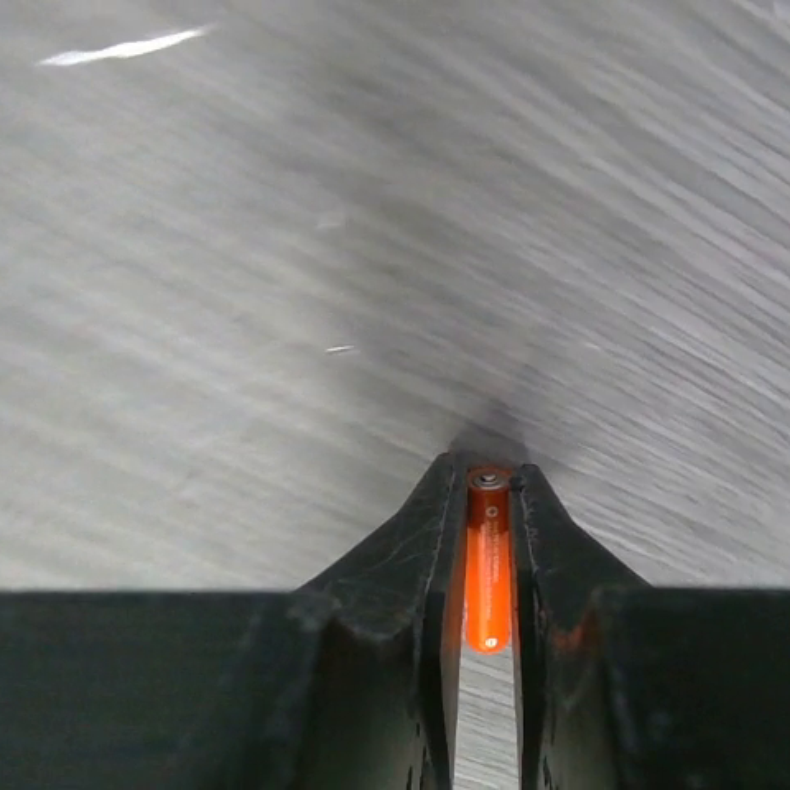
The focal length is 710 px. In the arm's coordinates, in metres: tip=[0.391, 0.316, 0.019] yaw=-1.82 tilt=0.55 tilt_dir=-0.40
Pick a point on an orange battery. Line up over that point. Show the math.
Orange battery: pixel (486, 525)
Going straight down, the gripper lands at: (487, 471)
Offset right in the picture: about -0.001 m
Offset up in the picture: about -0.004 m
Picture right, in the arm's axes = (cos(yaw), sin(yaw)) = (cos(-1.82), sin(-1.82)) = (-0.247, -0.969)
Picture up, in the arm's axes = (-sin(yaw), cos(yaw)) = (0.969, -0.247)
Move = offset right * picture right + offset up * picture up = -0.001 * (-0.247, -0.969) + (-0.004) * (0.969, -0.247) = (-0.004, 0.002) m
Goal = tip + move = (0.391, 0.316) + (-0.004, 0.002) = (0.387, 0.318) m
Length of the move = sqrt((-0.004)^2 + 0.002^2) = 0.004 m
Lined up to begin with (within 0.02 m)? 0.004 < 0.02, so yes
